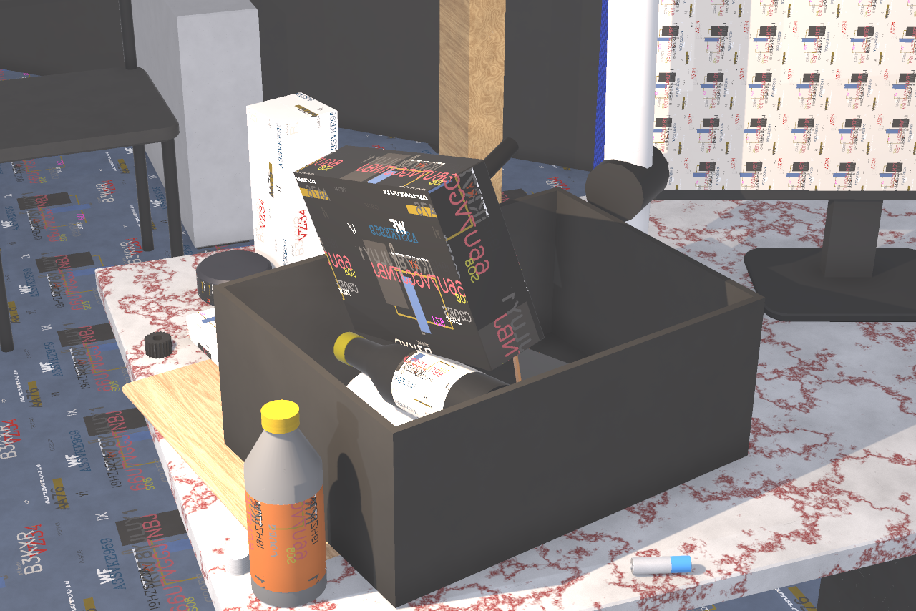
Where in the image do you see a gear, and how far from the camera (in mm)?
[158,345], 1645 mm

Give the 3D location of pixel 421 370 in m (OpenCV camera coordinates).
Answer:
(-0.032, 0.056, 1.369)

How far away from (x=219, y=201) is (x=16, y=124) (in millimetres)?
619

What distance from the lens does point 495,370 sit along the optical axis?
162.7 centimetres

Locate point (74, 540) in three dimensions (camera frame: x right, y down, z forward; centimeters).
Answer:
(-67.5, 41.4, 276.9)

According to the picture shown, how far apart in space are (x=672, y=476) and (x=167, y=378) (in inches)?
20.93

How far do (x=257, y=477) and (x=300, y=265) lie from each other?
0.285m

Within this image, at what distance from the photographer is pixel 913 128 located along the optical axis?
1714mm

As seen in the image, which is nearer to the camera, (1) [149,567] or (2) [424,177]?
(2) [424,177]

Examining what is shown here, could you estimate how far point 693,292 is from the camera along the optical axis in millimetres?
1487

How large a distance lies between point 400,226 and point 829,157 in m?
0.632

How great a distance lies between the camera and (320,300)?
149.8 cm

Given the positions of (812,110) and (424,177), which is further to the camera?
(812,110)

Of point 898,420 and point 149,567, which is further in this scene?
point 149,567

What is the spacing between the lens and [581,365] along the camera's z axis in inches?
51.49

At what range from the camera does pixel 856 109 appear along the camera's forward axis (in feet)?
5.589

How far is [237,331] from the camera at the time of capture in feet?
4.621

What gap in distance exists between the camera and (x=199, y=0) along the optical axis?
11.952 ft

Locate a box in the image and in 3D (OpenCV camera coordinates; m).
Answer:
(273,164), at (-0.204, -0.155, 1.732)
